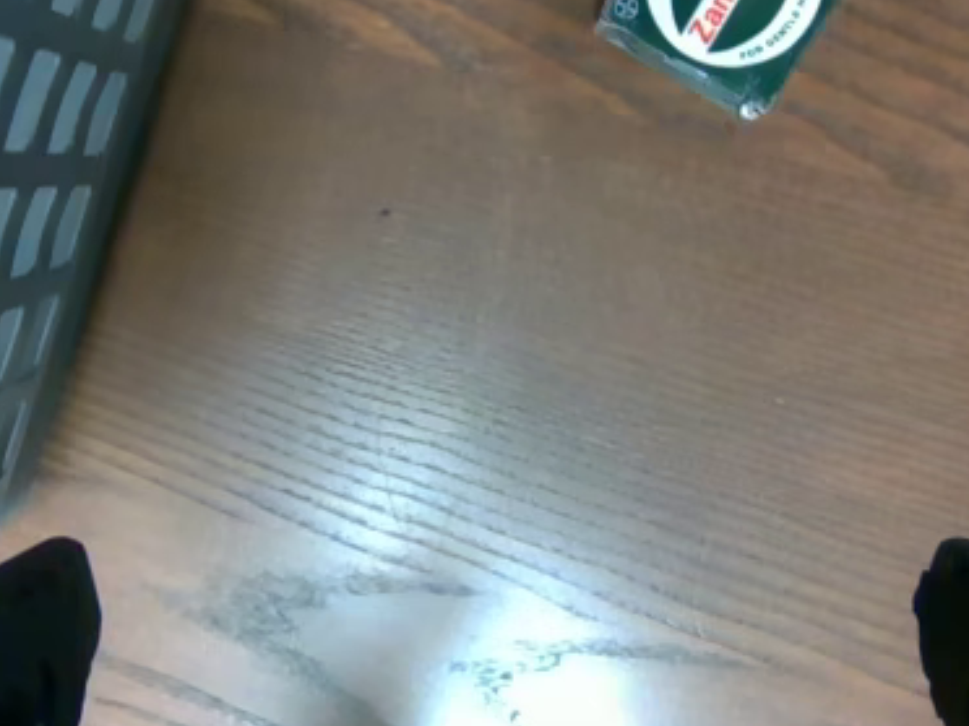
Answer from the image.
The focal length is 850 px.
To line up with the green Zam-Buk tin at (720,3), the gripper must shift right.
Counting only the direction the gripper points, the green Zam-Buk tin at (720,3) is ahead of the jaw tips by 0.208 m.
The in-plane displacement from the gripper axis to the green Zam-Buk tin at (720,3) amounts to 0.070 m to the right and 0.037 m up.
